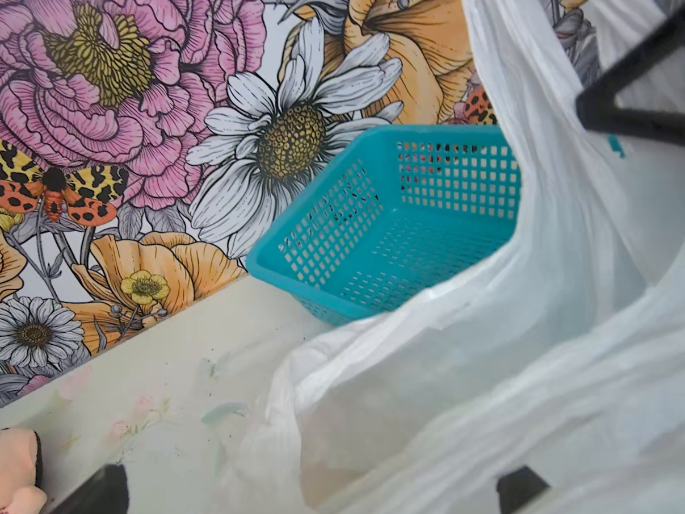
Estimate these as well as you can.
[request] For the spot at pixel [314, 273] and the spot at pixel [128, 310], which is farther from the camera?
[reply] From the camera's viewpoint, the farther of the spot at pixel [314, 273] and the spot at pixel [128, 310] is the spot at pixel [128, 310].
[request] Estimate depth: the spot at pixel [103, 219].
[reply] The spot at pixel [103, 219] sits 47.0 cm from the camera.
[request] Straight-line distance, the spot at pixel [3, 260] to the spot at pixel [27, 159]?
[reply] As the crow flies, the spot at pixel [3, 260] to the spot at pixel [27, 159] is 13.5 cm.
